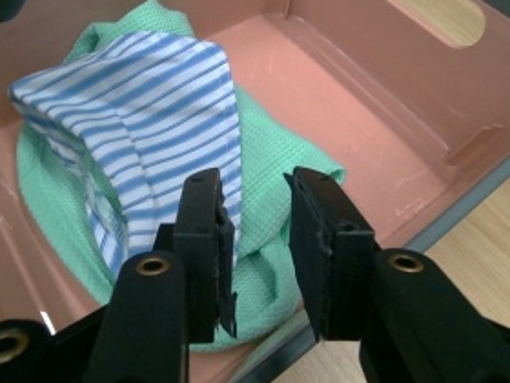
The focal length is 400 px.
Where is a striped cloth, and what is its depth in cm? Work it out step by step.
Position in the image: (132, 110)
Endpoints: (82, 182), (238, 115)
Size in pixels = √((238 - 82)² + (182 - 115)²) = 170 px
Real size ≈ 8.2 cm
Depth = focal length × real size / size in pixels = 400 × 8.2 / 170 = 19.3 cm
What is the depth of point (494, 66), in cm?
19.7
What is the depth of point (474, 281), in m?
0.201
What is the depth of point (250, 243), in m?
0.182
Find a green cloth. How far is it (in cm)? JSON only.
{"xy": [274, 150], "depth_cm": 19.5}
